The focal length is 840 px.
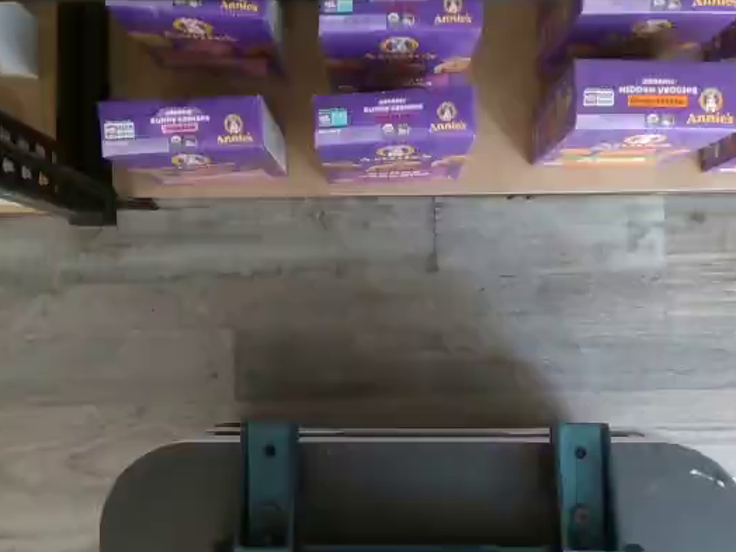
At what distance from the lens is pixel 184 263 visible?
100.6cm

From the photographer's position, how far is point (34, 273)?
1011 millimetres

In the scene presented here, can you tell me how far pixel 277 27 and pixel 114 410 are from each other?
1.589ft

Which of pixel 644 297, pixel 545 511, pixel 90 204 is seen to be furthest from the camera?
pixel 644 297

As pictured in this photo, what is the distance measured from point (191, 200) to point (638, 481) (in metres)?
0.602

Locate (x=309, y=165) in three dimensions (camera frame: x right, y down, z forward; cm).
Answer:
(-6.4, -12.1, 93.3)

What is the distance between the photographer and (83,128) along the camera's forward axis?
0.896 metres

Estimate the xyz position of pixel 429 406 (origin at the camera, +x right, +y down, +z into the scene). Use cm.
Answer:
(7.2, 15.4, 98.8)

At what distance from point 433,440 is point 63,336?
0.539 m

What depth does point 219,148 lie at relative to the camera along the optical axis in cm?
73.6

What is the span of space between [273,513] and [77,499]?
1.520 ft

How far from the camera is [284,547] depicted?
62.1 cm

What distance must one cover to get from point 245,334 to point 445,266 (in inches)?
9.88

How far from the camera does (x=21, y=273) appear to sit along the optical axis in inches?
39.81

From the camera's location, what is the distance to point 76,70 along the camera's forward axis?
0.899 m

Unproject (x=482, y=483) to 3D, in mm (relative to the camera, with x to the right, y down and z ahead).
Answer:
(90, 164, 662)

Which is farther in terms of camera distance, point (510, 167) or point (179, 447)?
point (510, 167)

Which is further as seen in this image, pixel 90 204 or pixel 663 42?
pixel 90 204

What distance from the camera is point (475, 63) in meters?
0.931

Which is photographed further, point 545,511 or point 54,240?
point 54,240

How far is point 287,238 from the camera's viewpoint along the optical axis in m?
1.003

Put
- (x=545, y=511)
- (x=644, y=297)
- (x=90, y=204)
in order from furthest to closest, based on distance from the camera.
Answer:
1. (x=644, y=297)
2. (x=90, y=204)
3. (x=545, y=511)

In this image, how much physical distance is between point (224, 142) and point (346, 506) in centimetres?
32.1
